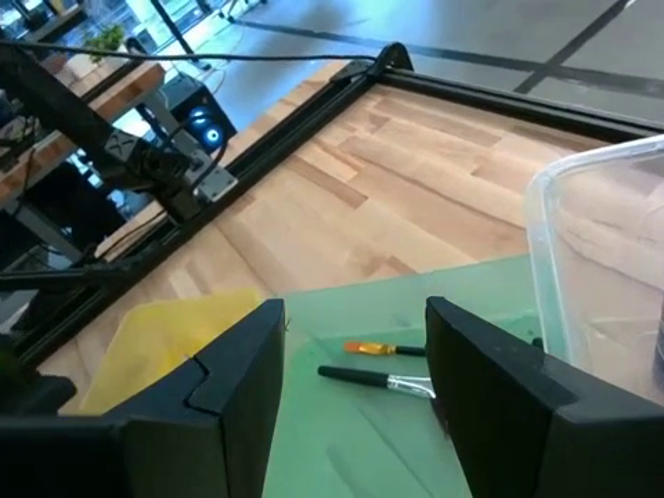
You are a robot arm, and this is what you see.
Can you tell how far the point at (446, 212) is from the camera?
Answer: 493 mm.
Can you tell how far the point at (563, 343) is from the camera?
Answer: 200 mm.
Can you tell how far the point at (468, 464) is from the camera?
Answer: 88 mm.
Can you tell how far the point at (159, 192) is from the camera?
Answer: 636 mm.
